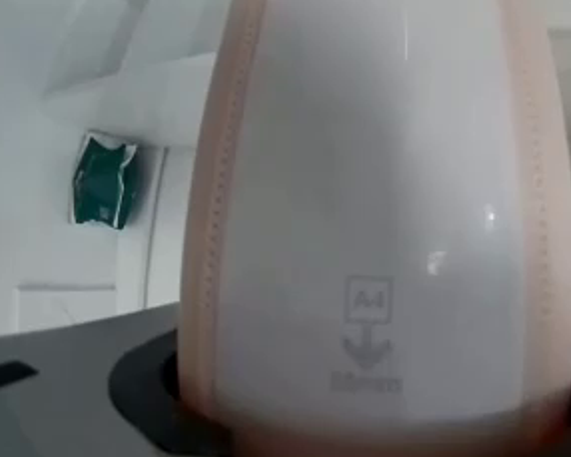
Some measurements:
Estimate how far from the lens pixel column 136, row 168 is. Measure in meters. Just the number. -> 0.573
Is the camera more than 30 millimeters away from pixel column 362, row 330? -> Yep.
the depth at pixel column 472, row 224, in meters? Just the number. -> 0.067
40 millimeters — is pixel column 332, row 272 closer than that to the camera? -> Nope.
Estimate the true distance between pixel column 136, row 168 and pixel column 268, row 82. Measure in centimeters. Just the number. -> 56.7
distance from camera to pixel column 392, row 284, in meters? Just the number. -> 0.073
